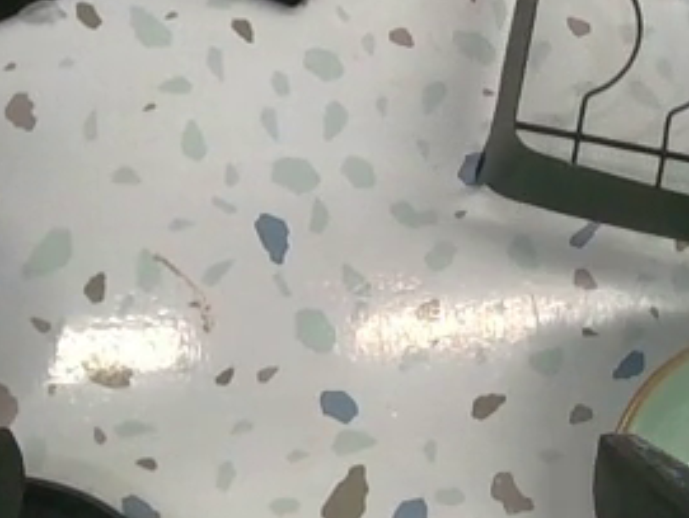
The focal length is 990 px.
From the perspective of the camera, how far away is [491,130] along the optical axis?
0.393 metres

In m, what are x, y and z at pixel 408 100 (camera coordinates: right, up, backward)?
(0.027, 0.067, -0.424)

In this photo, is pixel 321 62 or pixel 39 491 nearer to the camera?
pixel 39 491

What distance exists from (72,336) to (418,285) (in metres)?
0.140

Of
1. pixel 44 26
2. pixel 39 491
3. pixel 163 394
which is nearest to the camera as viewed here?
pixel 39 491

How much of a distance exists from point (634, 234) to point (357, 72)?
13.6 cm

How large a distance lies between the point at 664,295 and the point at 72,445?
24.8 cm

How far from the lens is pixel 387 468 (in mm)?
390

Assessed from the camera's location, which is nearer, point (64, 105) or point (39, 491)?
point (39, 491)

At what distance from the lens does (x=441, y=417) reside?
1.299 ft

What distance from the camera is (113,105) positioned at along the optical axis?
416 millimetres

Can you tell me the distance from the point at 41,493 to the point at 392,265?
16.2 cm

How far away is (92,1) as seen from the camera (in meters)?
0.425

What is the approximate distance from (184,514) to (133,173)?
0.455 feet

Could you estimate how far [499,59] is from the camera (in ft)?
1.413

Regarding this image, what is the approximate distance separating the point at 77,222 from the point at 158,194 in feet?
0.113

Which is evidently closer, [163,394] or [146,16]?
[163,394]

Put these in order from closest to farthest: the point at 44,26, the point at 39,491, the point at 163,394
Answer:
the point at 39,491
the point at 163,394
the point at 44,26

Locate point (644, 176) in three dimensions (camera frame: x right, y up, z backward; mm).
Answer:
(129, 35, -423)

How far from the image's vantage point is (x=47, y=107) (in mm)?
414

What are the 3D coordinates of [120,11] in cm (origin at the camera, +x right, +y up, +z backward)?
(-9.5, 10.5, -42.5)

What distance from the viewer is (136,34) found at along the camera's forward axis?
16.65 inches

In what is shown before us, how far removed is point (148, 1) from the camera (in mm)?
427
